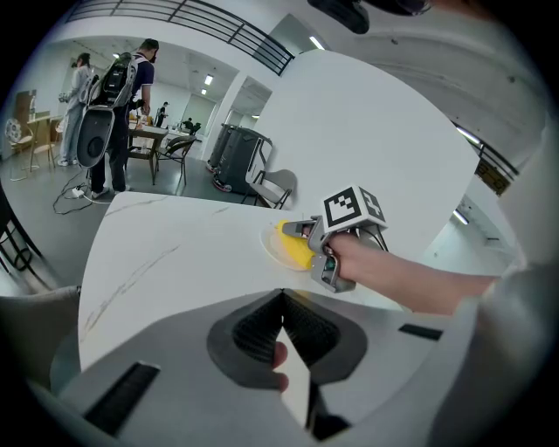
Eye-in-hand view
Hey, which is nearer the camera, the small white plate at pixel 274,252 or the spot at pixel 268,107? small white plate at pixel 274,252
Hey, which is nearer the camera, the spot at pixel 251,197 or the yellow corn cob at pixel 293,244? yellow corn cob at pixel 293,244
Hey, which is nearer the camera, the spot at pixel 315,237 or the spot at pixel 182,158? spot at pixel 315,237
